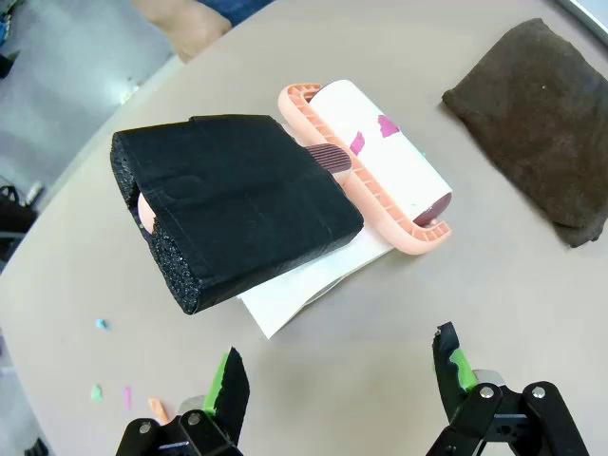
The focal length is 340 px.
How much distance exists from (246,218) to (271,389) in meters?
0.164

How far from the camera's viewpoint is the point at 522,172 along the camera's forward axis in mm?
221

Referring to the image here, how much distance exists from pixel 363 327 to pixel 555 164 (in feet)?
0.629

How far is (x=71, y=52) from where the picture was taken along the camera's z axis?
1063 mm

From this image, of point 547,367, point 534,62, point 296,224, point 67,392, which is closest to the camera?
point 296,224

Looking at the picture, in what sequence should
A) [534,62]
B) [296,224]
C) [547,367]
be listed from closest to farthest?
[296,224] < [547,367] < [534,62]

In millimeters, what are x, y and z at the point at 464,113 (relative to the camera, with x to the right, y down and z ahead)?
(125, -93, 238)

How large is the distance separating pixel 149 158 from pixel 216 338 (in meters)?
0.170

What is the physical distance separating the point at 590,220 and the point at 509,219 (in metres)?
0.070

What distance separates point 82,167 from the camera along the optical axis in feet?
1.016

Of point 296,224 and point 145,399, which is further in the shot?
point 145,399

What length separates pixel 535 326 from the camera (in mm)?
207

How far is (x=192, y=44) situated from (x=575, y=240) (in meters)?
0.461

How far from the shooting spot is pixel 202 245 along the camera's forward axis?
0.359 ft

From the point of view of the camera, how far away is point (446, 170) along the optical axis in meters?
0.240

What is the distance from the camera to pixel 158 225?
10.8 centimetres

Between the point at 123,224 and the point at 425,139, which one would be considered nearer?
the point at 425,139

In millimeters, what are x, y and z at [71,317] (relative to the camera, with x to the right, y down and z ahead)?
(-230, 84, 281)

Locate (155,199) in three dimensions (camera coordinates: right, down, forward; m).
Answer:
(-0.051, -0.012, 0.111)

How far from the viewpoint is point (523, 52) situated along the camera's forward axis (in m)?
0.231

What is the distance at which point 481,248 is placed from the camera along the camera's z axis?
0.225 m

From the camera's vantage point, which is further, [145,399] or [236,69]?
[236,69]

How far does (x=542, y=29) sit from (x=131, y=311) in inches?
18.30
